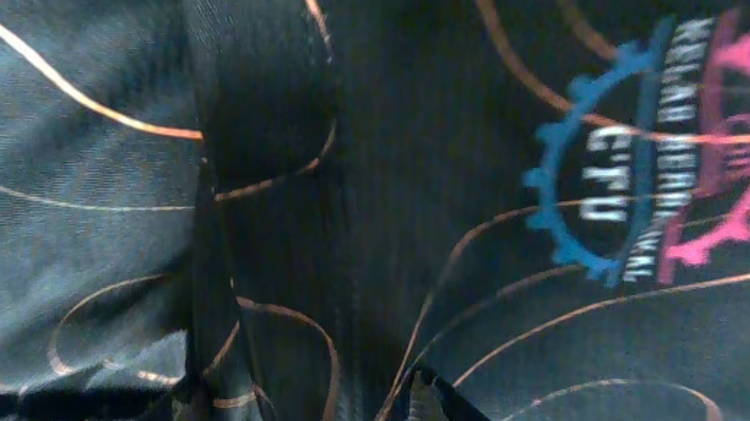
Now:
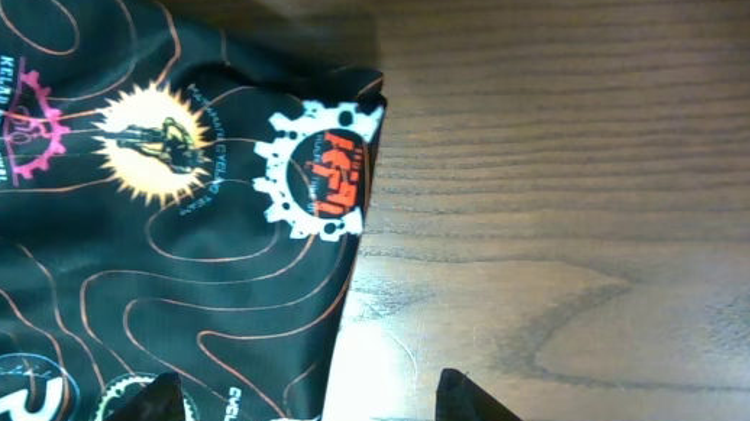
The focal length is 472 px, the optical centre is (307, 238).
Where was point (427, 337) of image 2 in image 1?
out of view
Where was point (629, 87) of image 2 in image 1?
out of view
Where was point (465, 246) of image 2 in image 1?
out of view
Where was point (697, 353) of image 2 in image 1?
out of view
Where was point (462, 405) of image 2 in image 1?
on the gripper
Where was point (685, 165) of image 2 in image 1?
out of view
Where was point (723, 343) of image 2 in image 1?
out of view
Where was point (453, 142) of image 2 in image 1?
out of view
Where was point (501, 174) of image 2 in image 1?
out of view
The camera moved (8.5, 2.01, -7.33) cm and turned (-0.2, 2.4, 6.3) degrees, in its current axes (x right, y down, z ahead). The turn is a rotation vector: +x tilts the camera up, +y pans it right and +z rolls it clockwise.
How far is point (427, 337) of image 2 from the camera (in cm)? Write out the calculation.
Match in image 1: out of view, so can't triangulate
Estimated depth ≈ 19.5 cm
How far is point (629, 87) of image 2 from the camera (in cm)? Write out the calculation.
Match in image 1: out of view, so can't triangulate
Estimated depth ≈ 16.4 cm
